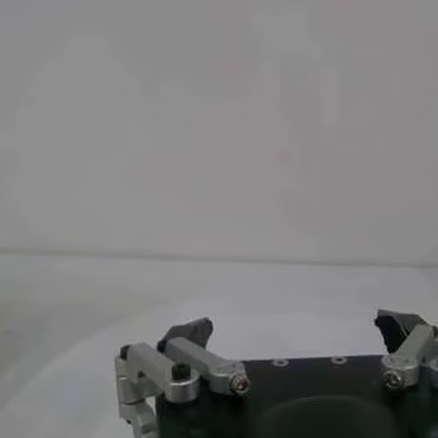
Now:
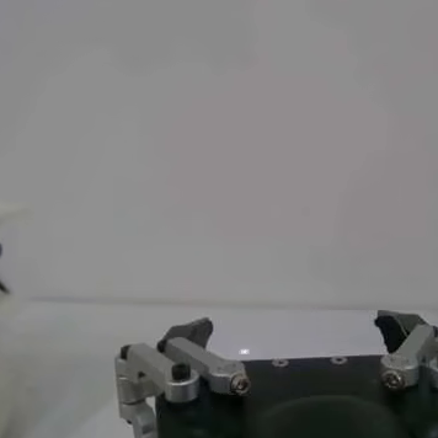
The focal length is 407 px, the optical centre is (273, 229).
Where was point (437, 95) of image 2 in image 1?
[430, 42]
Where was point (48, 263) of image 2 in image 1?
[28, 216]
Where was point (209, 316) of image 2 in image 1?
[193, 270]
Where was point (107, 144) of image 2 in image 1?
[87, 90]
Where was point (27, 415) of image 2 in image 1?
[3, 356]
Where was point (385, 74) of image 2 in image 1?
[377, 19]
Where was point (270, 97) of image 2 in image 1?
[256, 42]
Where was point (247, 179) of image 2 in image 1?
[233, 129]
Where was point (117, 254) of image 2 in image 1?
[99, 206]
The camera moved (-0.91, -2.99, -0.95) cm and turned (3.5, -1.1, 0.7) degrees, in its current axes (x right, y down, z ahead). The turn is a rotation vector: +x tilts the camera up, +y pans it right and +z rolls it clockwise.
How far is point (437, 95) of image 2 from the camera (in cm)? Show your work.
In image 1: (430, 42)
Lens distortion: small
Corrected for the turn = (430, 42) rotated by (-3.5, 1.1, -0.7) degrees = (433, 68)
Disparity in y = 68 - 95 = -27 px
Pixels from centre = 68 - 229 = -161 px
Depth = (focal length · move down - pixels from centre · move ahead) / disparity = (407 · (-2.99) - (-161) · (-0.95)) / (-27) = (-1216.93 - 152.95) / (-27) = -1369.88 / (-27) = 50.7 cm
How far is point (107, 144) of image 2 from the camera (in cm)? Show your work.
In image 1: (87, 90)
Lens distortion: small
Corrected for the turn = (87, 90) rotated by (-3.5, 1.1, -0.7) degrees = (98, 120)
Disparity in y = 120 - 144 = -24 px
Pixels from centre = 120 - 229 = -109 px
Depth = (focal length · move down - pixels from centre · move ahead) / disparity = (407 · (-2.99) - (-109) · (-0.95)) / (-24) = (-1216.93 - 103.55) / (-24) = -1320.48 / (-24) = 55.0 cm
